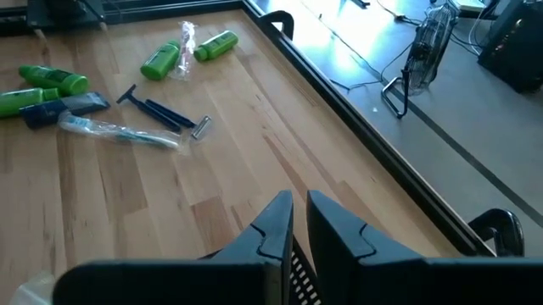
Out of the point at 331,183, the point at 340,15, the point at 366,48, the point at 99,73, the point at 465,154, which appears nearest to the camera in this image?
the point at 331,183

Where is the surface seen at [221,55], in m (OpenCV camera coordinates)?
(-0.111, -0.191, 0.541)

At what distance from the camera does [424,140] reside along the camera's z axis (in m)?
1.704

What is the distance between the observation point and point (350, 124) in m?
0.449

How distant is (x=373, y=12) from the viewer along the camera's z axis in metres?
2.842

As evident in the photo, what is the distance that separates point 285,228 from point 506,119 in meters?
2.509

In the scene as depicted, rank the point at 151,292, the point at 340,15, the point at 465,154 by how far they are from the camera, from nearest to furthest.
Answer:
1. the point at 151,292
2. the point at 465,154
3. the point at 340,15

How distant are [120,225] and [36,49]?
1.351 ft

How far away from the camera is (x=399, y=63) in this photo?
2252mm

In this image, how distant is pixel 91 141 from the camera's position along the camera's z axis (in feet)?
1.233

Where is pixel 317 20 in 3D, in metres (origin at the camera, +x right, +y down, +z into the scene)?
(0.385, -1.242, 2.583)

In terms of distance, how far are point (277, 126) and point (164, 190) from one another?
0.191m

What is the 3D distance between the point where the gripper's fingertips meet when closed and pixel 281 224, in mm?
36

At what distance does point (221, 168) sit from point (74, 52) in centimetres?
38.0

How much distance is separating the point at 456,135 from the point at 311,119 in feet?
5.658

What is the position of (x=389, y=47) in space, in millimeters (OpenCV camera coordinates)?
(990, -927, 2409)

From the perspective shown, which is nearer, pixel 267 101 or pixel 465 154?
pixel 267 101

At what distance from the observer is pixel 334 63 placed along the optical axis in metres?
2.139

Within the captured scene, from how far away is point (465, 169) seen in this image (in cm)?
159.5

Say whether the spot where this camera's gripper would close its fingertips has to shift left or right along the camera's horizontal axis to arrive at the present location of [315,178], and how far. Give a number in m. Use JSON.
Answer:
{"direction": "right", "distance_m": 0.042}

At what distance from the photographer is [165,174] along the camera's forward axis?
35.7 cm

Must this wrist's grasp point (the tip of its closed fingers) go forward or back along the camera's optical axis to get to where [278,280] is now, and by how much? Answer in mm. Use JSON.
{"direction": "back", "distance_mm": 59}

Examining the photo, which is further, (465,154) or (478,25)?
(478,25)

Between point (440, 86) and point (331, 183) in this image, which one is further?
point (440, 86)

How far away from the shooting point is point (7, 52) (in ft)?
1.548

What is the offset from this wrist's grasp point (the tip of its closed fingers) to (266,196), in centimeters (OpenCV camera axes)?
(-2.4, 4.0, 24.4)

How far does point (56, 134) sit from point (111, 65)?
168mm
